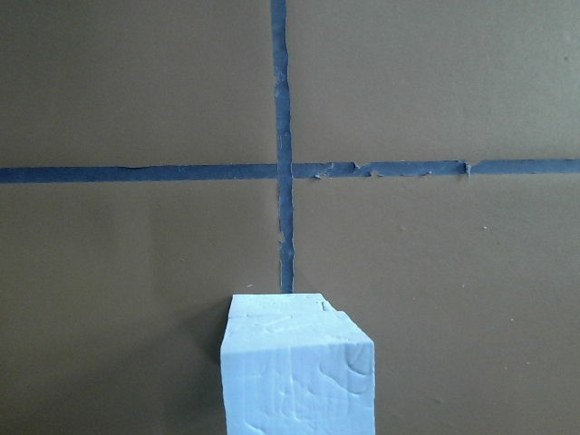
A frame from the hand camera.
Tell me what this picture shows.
A pale blue-white block-like object sits at the bottom of the view, over a brownish surface marked with a cross of dark blue strips.

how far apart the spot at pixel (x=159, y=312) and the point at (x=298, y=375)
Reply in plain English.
I get 14.3 cm.

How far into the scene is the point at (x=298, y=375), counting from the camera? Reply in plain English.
16.5 cm or so.

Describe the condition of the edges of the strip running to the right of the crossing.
The edges are ragged and torn in places.

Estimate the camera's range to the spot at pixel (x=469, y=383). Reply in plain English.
Approximately 29.9 cm.

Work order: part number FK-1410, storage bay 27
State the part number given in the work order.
FK-1410

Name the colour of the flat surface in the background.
Brownish grey

